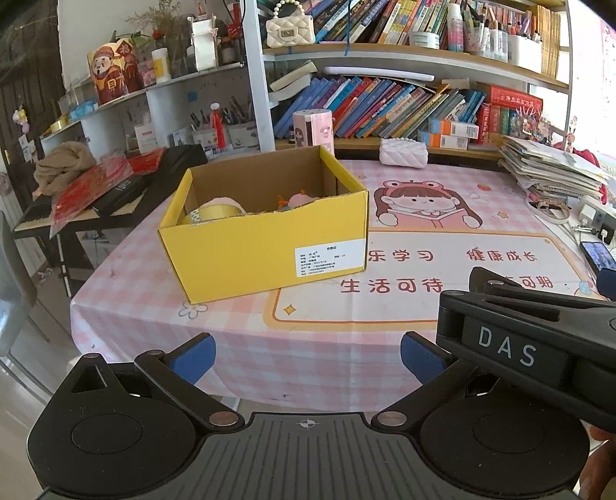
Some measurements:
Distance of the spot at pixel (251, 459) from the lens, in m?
0.05 metres
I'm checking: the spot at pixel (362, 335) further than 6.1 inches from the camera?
Yep
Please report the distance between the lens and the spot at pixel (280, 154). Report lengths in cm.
46 centimetres
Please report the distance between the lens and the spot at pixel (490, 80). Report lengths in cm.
68 centimetres
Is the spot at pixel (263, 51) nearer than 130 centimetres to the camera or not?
Yep
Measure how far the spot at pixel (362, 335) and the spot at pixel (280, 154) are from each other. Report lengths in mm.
329 millimetres
